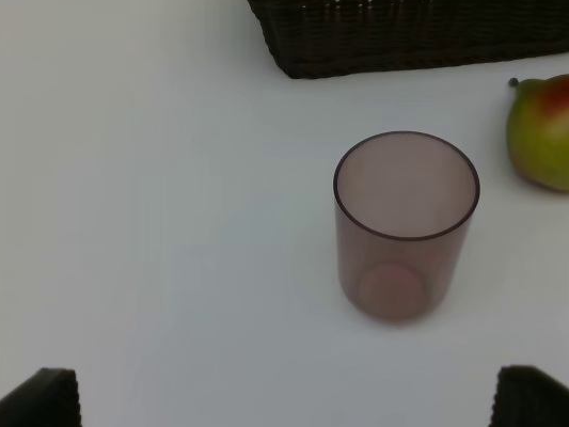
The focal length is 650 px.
the point at (2, 294) distance from viewpoint - 0.384 m
the point at (158, 389) vs the point at (243, 224) farther - the point at (243, 224)
straight-line distance the point at (264, 269) to the point at (243, 224) - 0.037 m
Euclidean distance the point at (170, 125) to the point at (568, 161) - 0.259 m
camera range to the point at (568, 161) - 0.363 m
the point at (264, 269) vs the point at (170, 125) nearer camera - the point at (264, 269)
